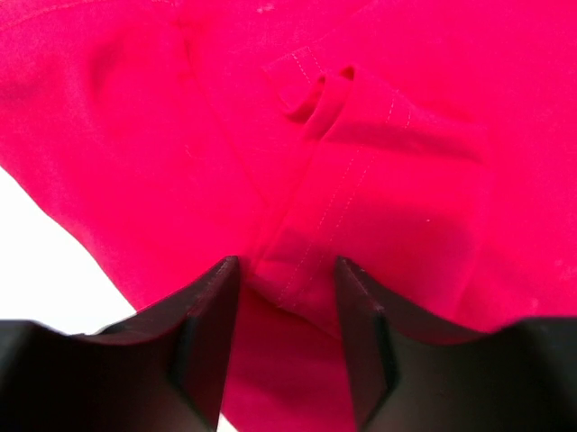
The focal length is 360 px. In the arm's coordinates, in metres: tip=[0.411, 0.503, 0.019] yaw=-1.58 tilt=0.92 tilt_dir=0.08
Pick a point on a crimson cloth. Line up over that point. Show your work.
Crimson cloth: at (395, 135)
Where the gripper would land: (285, 264)
Error right in the image ≈ 0.045 m
Error up in the image ≈ 0.050 m
Image right, in the arm's axes = (cos(yaw), sin(yaw)) = (cos(-1.58), sin(-1.58)) = (-0.009, -1.000)
Image up, in the arm's axes = (-sin(yaw), cos(yaw)) = (1.000, -0.009)
Move = error right × image right + error up × image up = 0.045 × (-0.009, -1.000) + 0.050 × (1.000, -0.009) = (0.050, -0.045) m
New position = tip + move = (0.411, 0.503) + (0.050, -0.045) = (0.461, 0.458) m
Distance to move = √(0.050² + (-0.045)²) = 0.067 m
Already lined up (within 0.02 m)? 0.067 ≥ 0.02, so no
